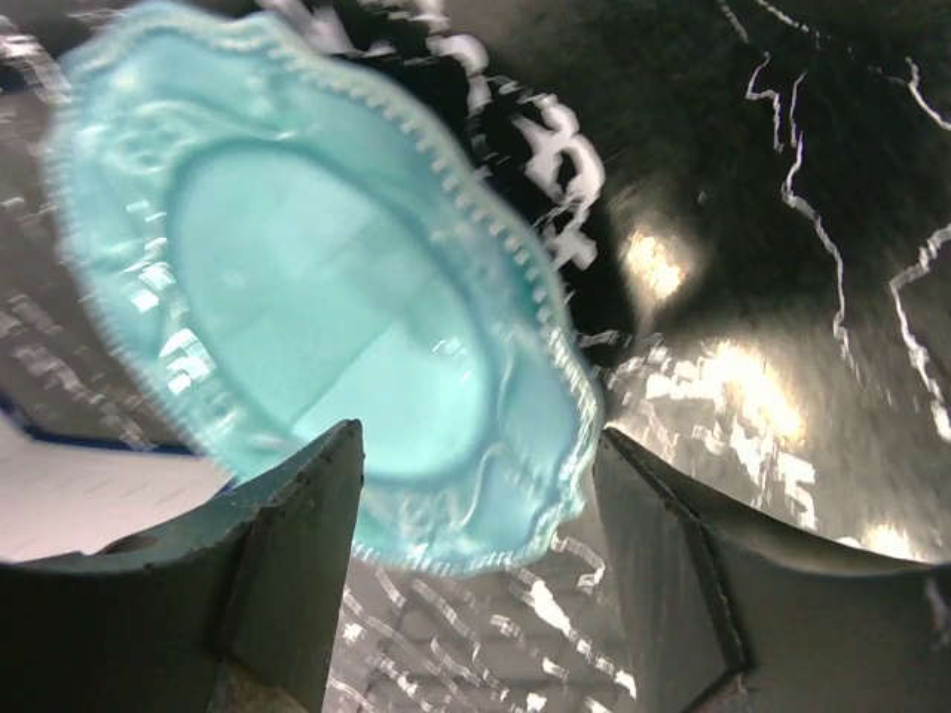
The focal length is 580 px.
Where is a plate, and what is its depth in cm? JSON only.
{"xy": [291, 256], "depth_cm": 18.6}
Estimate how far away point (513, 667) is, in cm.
30.3
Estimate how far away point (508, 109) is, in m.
0.137
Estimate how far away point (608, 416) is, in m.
0.177
